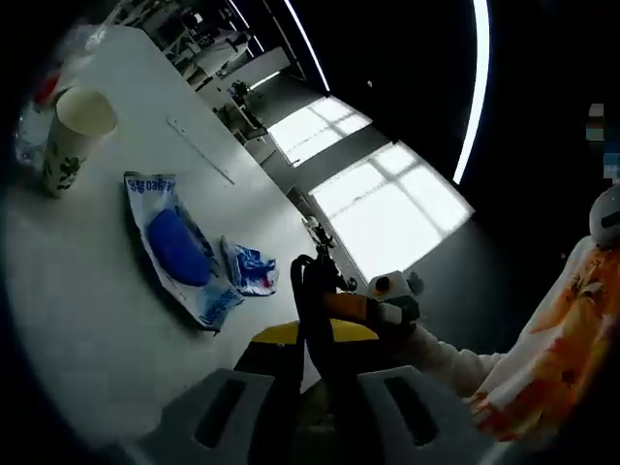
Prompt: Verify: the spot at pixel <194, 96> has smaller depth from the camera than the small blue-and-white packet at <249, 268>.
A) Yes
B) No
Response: B) No

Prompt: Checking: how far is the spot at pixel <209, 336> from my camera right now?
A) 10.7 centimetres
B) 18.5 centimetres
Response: B) 18.5 centimetres

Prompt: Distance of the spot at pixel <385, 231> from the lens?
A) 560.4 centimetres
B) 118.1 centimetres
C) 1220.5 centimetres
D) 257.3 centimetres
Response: D) 257.3 centimetres

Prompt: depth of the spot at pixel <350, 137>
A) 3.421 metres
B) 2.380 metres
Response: A) 3.421 metres

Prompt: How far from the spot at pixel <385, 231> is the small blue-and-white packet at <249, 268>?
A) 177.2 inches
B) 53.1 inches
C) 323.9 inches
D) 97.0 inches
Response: D) 97.0 inches

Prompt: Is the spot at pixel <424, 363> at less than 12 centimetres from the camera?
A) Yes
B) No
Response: B) No

